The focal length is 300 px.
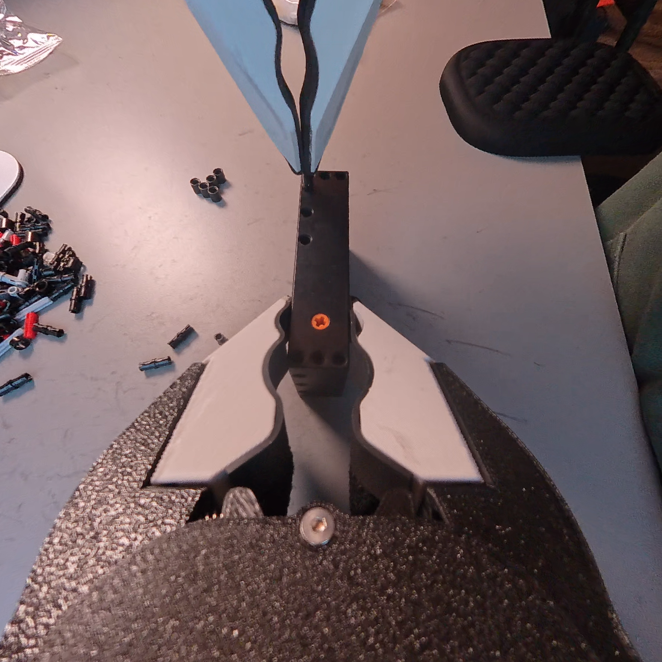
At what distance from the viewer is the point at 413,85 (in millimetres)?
276

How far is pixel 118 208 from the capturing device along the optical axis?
0.21 metres

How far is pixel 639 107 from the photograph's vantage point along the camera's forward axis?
24.3cm

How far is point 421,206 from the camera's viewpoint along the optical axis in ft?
0.73

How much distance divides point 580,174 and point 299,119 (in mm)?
238

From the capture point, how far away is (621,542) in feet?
0.47

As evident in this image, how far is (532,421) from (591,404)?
0.04 metres

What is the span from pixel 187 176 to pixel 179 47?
0.561ft

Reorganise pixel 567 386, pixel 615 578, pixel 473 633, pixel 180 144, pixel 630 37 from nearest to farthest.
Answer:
pixel 473 633 → pixel 615 578 → pixel 567 386 → pixel 180 144 → pixel 630 37

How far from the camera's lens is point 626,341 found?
184 mm

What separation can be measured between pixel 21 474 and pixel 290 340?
0.16m

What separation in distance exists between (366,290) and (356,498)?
11.8 cm

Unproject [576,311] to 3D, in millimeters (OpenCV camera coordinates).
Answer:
(153, -12, 191)

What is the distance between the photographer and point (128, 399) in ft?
0.53

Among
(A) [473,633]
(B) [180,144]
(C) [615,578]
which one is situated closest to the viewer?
(A) [473,633]

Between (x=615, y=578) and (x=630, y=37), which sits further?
(x=630, y=37)

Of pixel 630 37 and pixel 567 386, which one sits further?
pixel 630 37

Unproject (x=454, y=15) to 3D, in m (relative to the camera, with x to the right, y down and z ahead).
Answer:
(0.129, -0.329, 0.322)

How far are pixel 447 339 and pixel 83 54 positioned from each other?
41.6 centimetres

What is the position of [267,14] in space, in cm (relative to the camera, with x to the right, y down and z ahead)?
(-1.9, -9.4, 9.1)

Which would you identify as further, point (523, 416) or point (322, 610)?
point (523, 416)

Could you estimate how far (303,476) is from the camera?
15.0 cm

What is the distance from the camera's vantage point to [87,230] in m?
0.21
